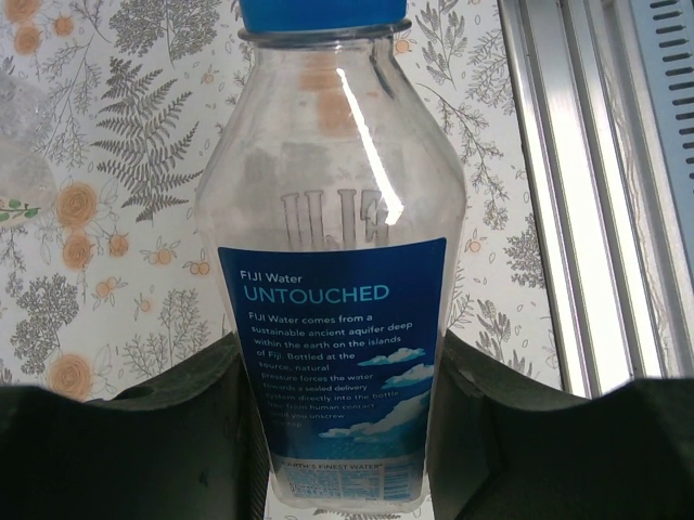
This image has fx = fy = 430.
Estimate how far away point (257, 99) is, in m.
0.077
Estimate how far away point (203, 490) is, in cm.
6.9
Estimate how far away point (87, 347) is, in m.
0.348
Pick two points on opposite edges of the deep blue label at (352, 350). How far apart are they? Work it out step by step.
Physical span ≈ 4.0 cm
Opposite edges: (244, 356), (435, 347)
Span in the image = √((435 - 244)² + (356 - 347)²) = 191 px
